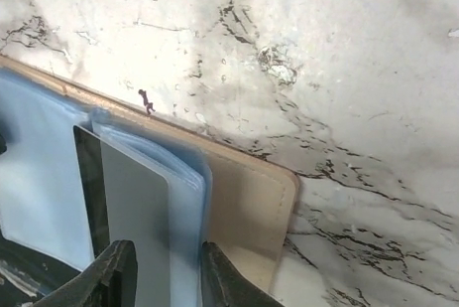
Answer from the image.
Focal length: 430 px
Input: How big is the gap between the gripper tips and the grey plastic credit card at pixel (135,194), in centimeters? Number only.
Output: 2.6
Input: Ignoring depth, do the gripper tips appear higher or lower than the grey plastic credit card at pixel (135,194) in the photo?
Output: lower
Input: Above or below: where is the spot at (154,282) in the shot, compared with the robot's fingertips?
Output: below
